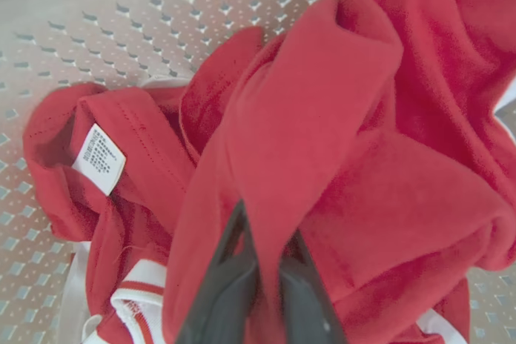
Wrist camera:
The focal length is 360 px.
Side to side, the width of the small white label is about 26 millimeters.
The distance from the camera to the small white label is 188 millimeters.
